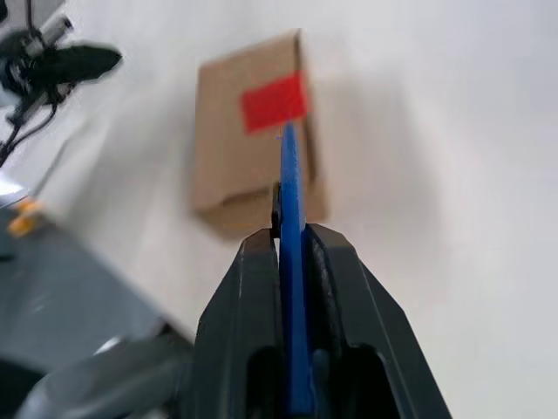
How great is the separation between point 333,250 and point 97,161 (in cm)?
41.3

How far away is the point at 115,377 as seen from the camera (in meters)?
0.394

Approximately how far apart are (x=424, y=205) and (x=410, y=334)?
0.206 meters

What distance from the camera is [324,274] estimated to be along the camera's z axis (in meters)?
0.069

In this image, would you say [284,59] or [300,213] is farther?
[284,59]

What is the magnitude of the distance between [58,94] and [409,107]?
1.131 feet

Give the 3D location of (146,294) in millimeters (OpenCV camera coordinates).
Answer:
(-110, 76, 299)

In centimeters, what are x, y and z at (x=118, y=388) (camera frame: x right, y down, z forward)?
(-17.6, 20.4, 38.6)

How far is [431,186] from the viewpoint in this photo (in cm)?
25.2

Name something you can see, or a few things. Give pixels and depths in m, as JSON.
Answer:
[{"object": "blue cutter", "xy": [292, 262], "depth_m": 0.076}]

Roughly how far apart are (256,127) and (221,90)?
2.41 inches

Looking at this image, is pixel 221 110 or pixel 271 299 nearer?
pixel 271 299

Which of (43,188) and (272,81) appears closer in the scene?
(272,81)

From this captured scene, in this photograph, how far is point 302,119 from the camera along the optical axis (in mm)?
243

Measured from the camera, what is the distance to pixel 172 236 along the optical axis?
31.9 centimetres

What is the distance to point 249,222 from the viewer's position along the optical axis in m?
0.244

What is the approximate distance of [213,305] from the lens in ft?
0.214

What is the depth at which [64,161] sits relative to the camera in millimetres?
438
